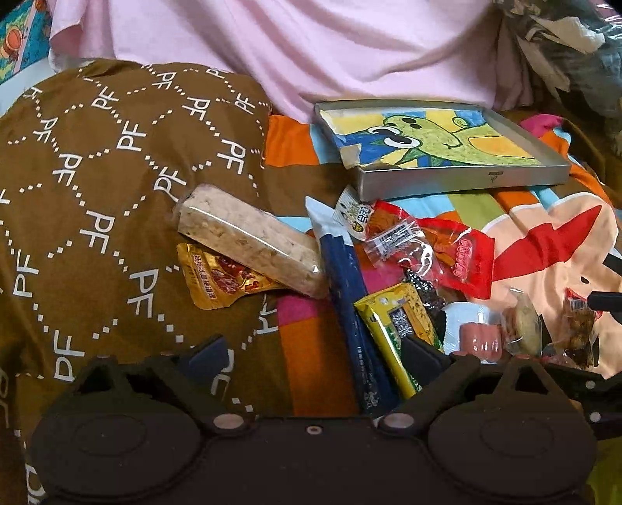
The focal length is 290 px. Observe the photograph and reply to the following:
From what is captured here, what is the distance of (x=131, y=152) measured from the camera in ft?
0.678

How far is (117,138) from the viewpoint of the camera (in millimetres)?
201

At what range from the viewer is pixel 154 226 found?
7.51 inches

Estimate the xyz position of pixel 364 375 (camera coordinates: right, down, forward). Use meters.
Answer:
(0.030, 0.065, 0.166)

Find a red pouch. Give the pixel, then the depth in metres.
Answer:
[463, 260], 0.241 metres

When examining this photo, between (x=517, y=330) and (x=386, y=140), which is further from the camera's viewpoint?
(x=386, y=140)

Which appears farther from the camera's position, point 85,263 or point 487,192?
point 487,192

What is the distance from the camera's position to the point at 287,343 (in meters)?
0.201

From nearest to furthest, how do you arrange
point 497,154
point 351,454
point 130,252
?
1. point 351,454
2. point 130,252
3. point 497,154

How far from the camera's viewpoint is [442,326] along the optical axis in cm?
20.1

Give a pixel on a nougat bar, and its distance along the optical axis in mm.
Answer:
(253,243), 197 mm

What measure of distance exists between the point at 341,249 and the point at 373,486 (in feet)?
0.586

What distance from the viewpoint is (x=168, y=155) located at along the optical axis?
0.217 m

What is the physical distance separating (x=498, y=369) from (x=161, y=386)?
0.109 m

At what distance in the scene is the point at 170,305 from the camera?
0.515 ft

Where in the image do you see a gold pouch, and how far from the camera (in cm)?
(218, 278), 20.3 cm

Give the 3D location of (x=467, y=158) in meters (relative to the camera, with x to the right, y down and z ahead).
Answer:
(0.212, -0.153, 0.342)

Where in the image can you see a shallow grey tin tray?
(463, 181)

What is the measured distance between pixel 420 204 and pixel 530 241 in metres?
0.141

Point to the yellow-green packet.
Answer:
(397, 334)

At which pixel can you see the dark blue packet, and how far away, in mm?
(349,307), 186 mm

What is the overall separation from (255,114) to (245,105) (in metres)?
0.017

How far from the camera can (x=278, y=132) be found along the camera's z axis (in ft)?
1.168
